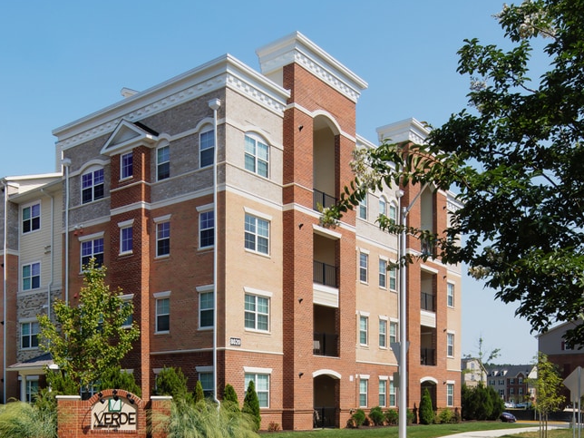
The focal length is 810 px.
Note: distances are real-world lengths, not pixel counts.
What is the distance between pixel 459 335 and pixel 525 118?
46.2 meters

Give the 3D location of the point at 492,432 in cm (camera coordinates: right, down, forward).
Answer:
(924, 979, 3762)

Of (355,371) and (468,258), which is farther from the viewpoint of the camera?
(355,371)

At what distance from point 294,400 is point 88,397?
1050 centimetres

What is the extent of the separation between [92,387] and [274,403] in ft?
24.4

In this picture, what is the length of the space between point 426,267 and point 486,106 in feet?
134

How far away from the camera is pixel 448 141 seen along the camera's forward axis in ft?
31.5

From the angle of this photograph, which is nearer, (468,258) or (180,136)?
(468,258)

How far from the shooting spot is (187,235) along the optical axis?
1303 inches

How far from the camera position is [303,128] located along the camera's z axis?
35917mm

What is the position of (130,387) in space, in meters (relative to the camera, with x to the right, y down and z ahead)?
(-5.77, 6.01, 28.97)

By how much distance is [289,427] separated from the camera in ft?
110

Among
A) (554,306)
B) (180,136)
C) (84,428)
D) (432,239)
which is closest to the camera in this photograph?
(554,306)

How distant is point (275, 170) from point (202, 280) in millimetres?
6054

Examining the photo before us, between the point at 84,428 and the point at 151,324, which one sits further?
the point at 151,324

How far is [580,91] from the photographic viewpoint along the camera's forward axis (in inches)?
343

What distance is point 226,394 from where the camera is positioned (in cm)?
2990

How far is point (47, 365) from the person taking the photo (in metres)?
32.2

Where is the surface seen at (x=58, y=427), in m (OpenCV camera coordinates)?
(-6.57, 5.86, 22.89)

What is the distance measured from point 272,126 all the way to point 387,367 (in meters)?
16.0

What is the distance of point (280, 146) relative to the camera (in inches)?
1388

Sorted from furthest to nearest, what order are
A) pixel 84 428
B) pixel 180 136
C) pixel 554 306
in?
pixel 180 136
pixel 84 428
pixel 554 306

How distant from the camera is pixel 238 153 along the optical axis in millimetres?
32843
